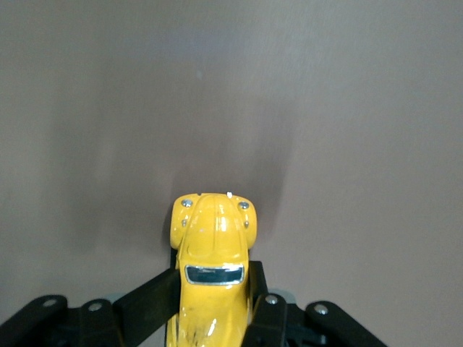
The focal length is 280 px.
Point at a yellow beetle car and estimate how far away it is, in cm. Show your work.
Location: (214, 225)
Opposite edges: (178, 269), (247, 272)
Apparent size = √((247 - 178)² + (272 - 269)²) = 69 px
Real size ≈ 3.3 cm
Depth = focal length · real size / apparent size = 280 · 3.3 / 69 = 13.4 cm
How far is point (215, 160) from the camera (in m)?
0.169
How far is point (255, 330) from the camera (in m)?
0.091
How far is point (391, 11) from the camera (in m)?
0.176
